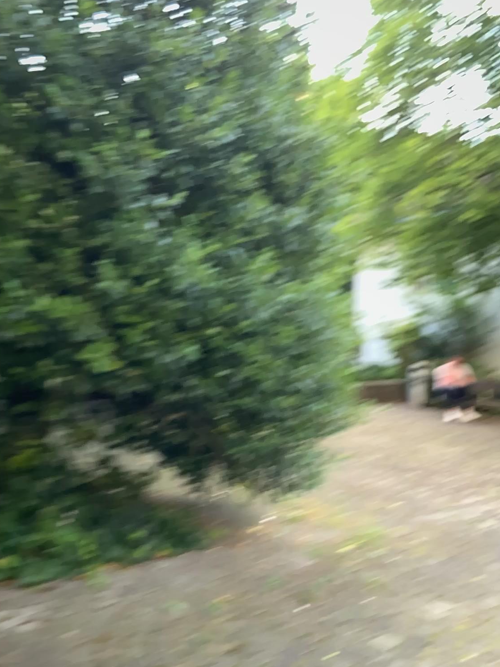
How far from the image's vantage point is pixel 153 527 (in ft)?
14.9

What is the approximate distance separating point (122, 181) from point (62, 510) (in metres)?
2.20

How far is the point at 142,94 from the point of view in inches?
130

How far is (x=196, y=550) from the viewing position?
14.4 ft

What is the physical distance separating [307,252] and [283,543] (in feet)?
6.14

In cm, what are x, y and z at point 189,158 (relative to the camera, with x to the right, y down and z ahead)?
(-32, -92, 374)

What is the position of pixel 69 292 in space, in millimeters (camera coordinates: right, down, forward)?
(-870, -198, 3428)

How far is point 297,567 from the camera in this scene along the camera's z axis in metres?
4.19

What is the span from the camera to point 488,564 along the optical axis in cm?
450

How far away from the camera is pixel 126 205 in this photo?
11.0ft

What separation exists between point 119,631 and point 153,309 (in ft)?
4.91

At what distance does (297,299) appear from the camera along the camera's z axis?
4.02 meters

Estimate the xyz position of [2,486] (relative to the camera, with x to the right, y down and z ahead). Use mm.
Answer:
(-1474, 911, 4245)

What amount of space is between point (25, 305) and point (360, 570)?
2.43 m

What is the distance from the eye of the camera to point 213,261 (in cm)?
385

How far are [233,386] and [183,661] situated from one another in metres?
1.52

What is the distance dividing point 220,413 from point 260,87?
5.79ft

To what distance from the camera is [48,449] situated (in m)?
4.45
